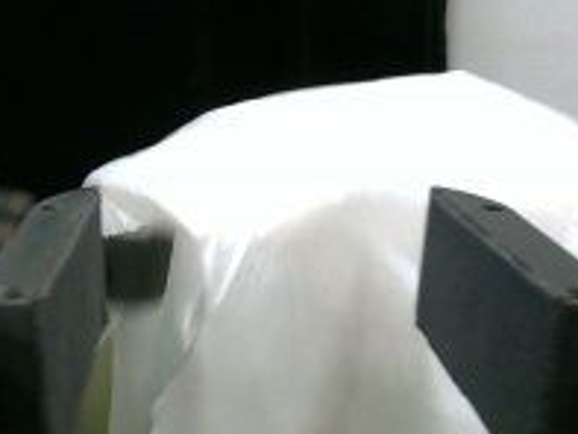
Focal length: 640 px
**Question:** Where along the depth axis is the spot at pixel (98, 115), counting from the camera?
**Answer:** Around 4.4 feet.

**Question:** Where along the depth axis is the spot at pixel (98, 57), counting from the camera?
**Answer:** Around 4.2 feet.

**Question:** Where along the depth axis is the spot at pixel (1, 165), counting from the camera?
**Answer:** Around 4.0 feet.

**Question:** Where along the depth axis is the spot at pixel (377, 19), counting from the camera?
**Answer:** Around 5.0 feet.

